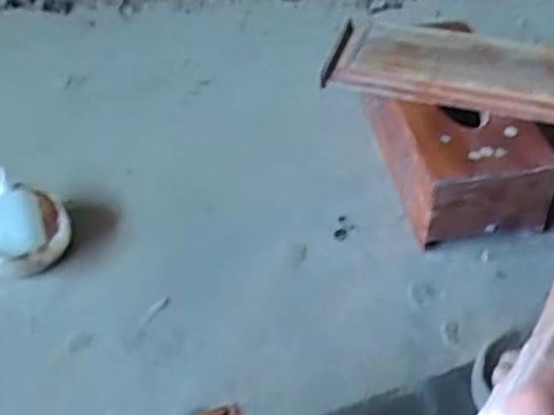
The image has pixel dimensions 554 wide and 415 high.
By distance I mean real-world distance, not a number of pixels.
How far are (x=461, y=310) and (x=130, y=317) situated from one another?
0.982 ft

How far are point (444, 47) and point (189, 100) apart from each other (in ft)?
1.102

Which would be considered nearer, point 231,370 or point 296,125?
point 231,370

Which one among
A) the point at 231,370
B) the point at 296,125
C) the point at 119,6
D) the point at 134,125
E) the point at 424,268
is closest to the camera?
the point at 231,370

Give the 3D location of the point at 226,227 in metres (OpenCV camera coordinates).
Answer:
(-0.052, 0.021, 0.703)

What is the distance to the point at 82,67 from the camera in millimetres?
897

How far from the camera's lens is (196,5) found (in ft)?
3.362

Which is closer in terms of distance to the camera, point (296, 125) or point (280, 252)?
point (280, 252)

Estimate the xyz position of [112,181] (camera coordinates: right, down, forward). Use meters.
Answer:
(-0.181, -0.028, 0.767)

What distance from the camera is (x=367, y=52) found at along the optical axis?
701mm

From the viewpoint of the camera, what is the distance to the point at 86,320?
62.3cm

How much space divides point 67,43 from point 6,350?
18.86 inches

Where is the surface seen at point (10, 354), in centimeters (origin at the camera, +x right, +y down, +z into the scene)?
(-22.7, 12.5, 59.6)

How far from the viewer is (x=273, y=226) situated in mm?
690

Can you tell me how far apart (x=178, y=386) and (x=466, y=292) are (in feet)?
0.882

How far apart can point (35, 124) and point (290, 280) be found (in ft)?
1.282

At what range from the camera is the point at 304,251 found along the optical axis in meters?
0.664

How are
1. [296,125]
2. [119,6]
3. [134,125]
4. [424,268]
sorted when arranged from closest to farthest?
[424,268]
[296,125]
[134,125]
[119,6]

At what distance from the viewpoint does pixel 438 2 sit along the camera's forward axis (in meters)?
0.959

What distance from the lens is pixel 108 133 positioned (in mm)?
829

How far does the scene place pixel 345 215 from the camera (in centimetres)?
68.9

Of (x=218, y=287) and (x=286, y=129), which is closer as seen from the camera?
(x=218, y=287)

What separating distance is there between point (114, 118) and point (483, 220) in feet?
1.520
